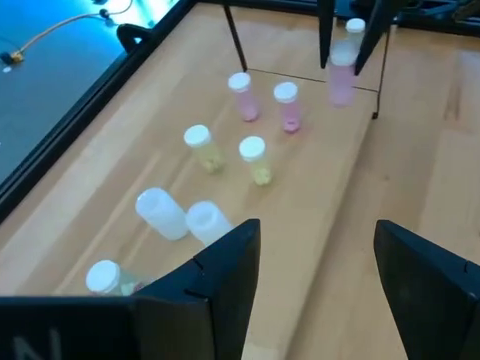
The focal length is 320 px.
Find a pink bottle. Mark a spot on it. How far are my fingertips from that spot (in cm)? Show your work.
Where the fingertips would meet: at (318, 239), depth ≈ 11.0 cm
Pink bottle: at (239, 81), depth ≈ 38.0 cm
Forward = object depth − fingertip depth = 38.0 − 11.0 = 27.0 cm
Right of the fingertips ≈ -6.7 cm
Down from the fingertips ≈ -13.8 cm
Straight-line distance = √(forward² + right² + down²) = √(27.0² + (-6.7)² + (-13.8)²) = 31.1 cm
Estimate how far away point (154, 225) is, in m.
0.318
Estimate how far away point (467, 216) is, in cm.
37.1
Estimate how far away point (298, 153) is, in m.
0.392
